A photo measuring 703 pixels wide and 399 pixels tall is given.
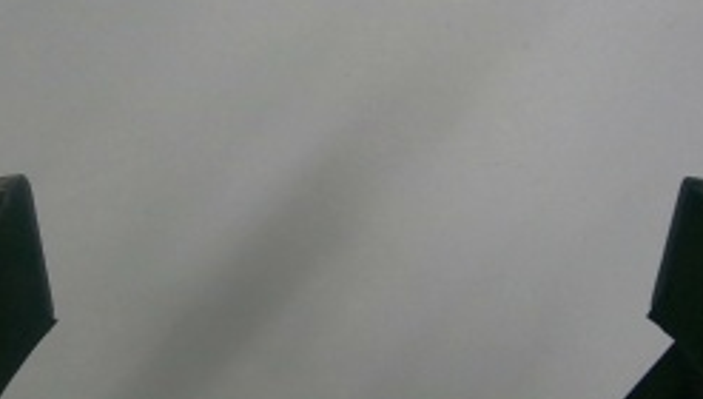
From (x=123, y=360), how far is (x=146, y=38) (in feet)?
0.281

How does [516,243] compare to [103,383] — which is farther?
[516,243]

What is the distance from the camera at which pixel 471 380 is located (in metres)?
0.184

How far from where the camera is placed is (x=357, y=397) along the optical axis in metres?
0.176

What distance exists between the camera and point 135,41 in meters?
0.159

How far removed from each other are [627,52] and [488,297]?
0.084 metres

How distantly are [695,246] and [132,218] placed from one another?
0.129 metres

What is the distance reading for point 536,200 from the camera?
0.186 meters

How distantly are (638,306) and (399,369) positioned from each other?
0.259ft

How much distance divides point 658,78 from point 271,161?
120 millimetres

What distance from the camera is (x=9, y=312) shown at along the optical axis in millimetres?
75

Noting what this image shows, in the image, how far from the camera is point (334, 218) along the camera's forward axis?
173 mm

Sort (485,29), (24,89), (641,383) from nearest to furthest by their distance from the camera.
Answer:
(24,89), (485,29), (641,383)

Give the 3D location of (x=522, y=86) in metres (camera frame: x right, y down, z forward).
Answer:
(0.049, -0.032, 0.183)

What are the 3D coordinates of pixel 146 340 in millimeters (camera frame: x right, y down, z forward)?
(-56, 38, 163)

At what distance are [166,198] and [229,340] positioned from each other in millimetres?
43

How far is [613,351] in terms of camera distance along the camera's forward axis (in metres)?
0.194

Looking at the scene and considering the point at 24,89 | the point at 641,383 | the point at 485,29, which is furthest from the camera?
the point at 641,383

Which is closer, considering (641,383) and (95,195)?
(95,195)

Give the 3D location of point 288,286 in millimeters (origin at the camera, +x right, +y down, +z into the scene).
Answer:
(-18, 24, 171)

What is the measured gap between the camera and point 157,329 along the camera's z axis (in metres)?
0.164

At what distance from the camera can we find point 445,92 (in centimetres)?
17.8

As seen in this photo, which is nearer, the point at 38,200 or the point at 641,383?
the point at 38,200
